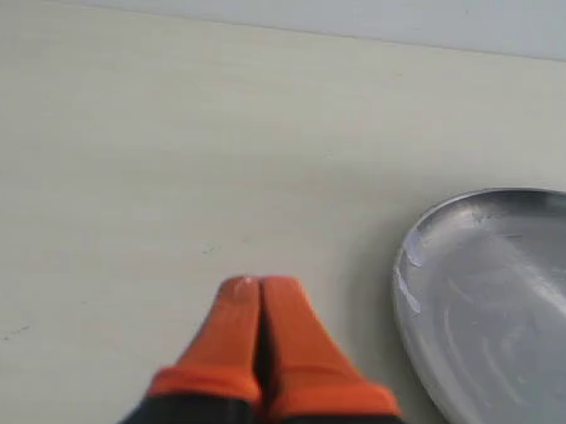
**Which is at less depth: the spot at [169, 151] or the plate at pixel [537, 317]?
(A) the plate at pixel [537, 317]
(B) the spot at [169, 151]**
A

**Which is at less depth: the spot at [476, 409] or the spot at [380, 196]?
(A) the spot at [380, 196]
(B) the spot at [476, 409]**
B

**Which is at less depth: the spot at [500, 66] or the spot at [375, 313]?
(A) the spot at [500, 66]
(B) the spot at [375, 313]**
B

**From where this photo was taken, how far away is the spot at [427, 264]?
(A) 379 mm
(B) 618 mm**
A

**Distance from the plate at pixel [537, 317] to the spot at [476, 409]?
(A) 83 mm
(B) 49 mm**
A

**From this vantage point, how far off is the spot at [232, 219]?
(A) 398 mm
(B) 1646 mm
(C) 809 mm**
A

**The spot at [427, 264] from the spot at [375, 313], distance?
(A) 107 mm
(B) 50 mm
(C) 23 mm**
B

